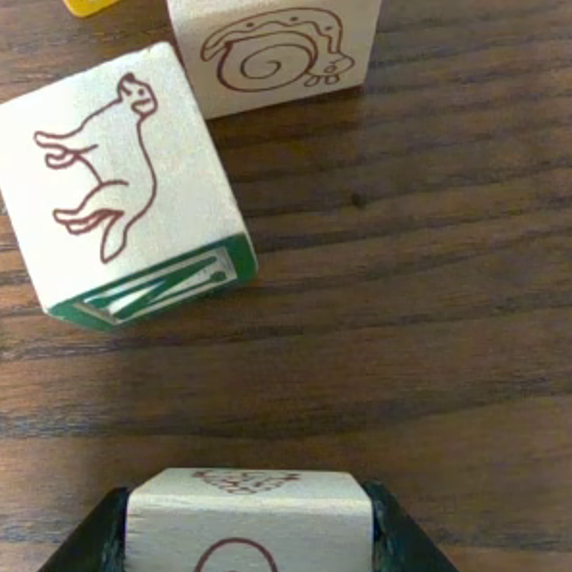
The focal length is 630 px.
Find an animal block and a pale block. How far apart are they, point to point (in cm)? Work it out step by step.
Animal block: pixel (130, 226), depth ≈ 8.2 cm
Pale block: pixel (249, 538), depth ≈ 7.6 cm
Offset in the image plane ≈ 4.2 cm
Depth offset = 8.2 − 7.6 = 0.6 cm
Total distance = √(offset in the image plane² + depth offset²) = √(4.2² + 0.6²) = 4.2 cm
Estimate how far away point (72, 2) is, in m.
0.12
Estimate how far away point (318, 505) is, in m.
0.08
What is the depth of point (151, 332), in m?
0.11
